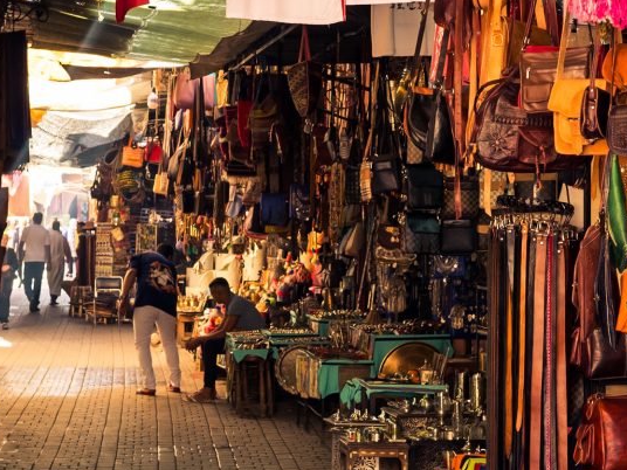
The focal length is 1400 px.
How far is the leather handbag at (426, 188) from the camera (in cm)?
1032.8
